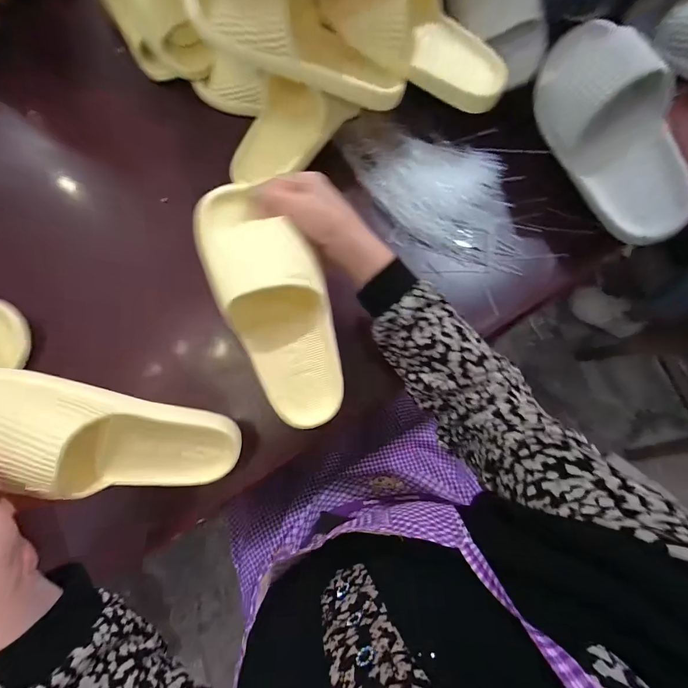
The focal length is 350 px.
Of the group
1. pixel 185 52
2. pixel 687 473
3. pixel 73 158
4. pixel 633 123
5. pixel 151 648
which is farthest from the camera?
pixel 687 473

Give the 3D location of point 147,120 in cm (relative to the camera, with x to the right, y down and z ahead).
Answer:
(-51.7, -58.4, 95.6)

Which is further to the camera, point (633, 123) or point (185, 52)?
point (185, 52)

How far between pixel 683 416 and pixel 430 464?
107.9 centimetres

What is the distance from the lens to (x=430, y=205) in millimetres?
491

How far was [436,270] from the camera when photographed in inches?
18.69

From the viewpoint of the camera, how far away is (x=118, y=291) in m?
1.016

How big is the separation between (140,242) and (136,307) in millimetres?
191

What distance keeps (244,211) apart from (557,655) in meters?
0.387

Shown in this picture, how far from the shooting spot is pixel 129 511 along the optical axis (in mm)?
436

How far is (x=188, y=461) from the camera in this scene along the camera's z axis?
36.5 cm

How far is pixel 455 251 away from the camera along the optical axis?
0.479 meters

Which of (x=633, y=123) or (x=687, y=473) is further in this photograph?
(x=687, y=473)

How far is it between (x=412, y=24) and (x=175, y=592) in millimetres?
1392

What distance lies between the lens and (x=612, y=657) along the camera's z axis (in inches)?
5.63

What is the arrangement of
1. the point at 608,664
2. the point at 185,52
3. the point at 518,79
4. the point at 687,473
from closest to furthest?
the point at 608,664, the point at 518,79, the point at 185,52, the point at 687,473

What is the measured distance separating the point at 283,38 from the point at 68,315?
85.5cm

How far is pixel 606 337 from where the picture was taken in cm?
126.8

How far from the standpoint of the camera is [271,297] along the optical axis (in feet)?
1.288

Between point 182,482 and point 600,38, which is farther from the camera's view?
point 600,38

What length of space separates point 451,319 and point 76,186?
3.352ft

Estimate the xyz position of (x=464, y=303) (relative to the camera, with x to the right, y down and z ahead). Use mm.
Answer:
(159, -51, 459)

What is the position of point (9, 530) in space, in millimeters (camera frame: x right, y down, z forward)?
(-246, 138, 251)
